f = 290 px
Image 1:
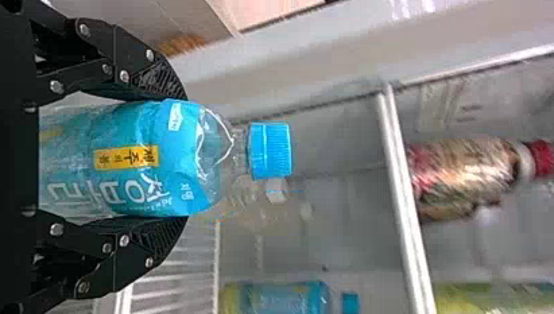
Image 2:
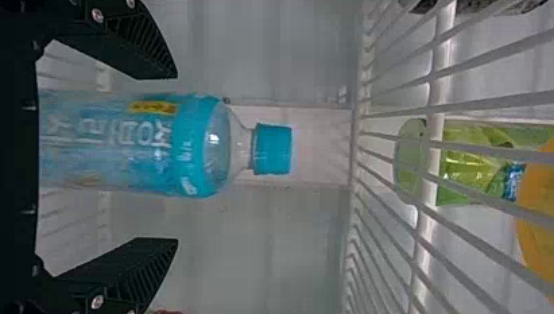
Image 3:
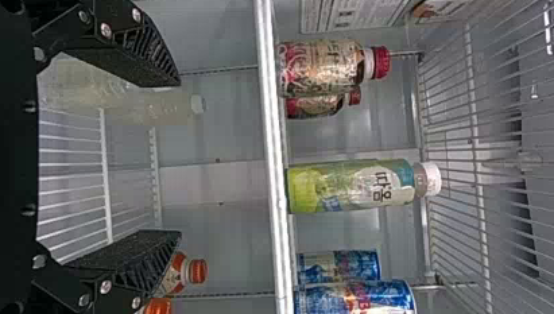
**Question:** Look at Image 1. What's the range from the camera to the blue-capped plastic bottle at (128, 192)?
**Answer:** 13.9 cm

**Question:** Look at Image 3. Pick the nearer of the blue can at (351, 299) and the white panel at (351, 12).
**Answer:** the blue can

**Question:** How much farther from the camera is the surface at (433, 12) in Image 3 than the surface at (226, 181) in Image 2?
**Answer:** 22.7 cm

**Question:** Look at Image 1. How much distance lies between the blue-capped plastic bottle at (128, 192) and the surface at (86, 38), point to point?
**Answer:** 6.7 cm

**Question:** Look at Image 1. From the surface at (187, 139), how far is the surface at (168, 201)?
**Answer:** 3.2 cm

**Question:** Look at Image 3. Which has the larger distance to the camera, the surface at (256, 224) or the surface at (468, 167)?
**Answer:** the surface at (256, 224)

